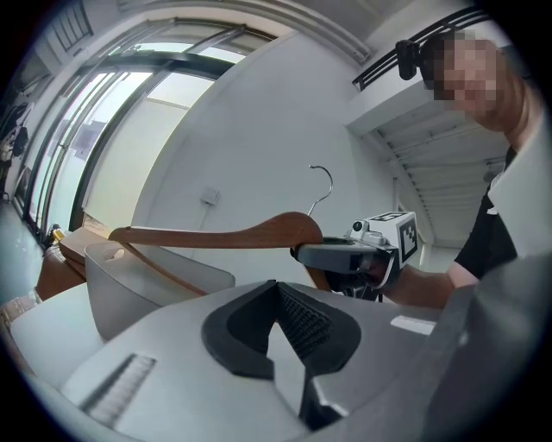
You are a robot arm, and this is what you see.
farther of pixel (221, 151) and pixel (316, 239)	pixel (221, 151)
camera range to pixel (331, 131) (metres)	0.991
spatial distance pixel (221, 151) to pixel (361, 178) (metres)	1.239
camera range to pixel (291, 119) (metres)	0.857
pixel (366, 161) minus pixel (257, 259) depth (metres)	0.424
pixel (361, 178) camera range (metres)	1.113
